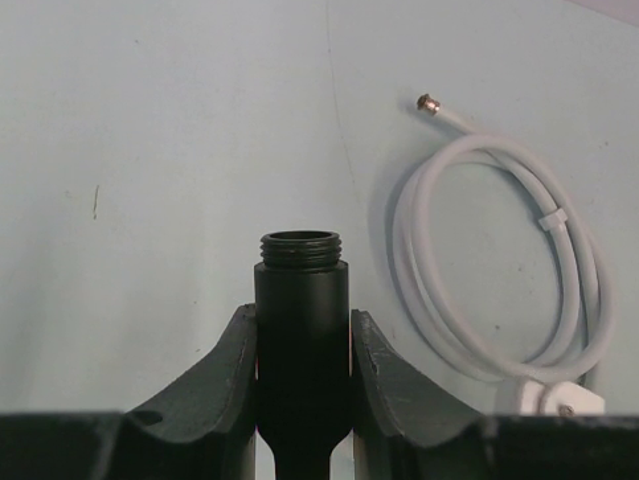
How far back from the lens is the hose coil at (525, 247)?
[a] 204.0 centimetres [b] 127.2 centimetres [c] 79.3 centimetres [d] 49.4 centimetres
d
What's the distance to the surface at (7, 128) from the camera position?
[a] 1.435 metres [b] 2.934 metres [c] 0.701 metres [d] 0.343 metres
d
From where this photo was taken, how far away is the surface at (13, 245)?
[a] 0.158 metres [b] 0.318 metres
b
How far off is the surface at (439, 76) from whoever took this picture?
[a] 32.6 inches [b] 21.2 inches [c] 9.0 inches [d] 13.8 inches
b
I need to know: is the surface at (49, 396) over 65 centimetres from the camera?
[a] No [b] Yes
a
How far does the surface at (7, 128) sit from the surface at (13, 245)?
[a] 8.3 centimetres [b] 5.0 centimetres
a
